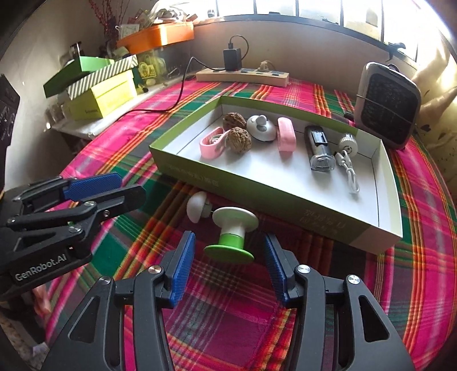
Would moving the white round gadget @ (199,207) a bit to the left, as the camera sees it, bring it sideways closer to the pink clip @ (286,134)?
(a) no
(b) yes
a
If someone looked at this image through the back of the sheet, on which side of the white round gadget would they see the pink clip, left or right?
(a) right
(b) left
b
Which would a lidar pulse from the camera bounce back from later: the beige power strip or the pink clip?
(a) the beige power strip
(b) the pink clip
a
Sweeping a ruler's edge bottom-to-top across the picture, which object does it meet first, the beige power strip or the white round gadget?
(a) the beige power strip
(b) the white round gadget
b
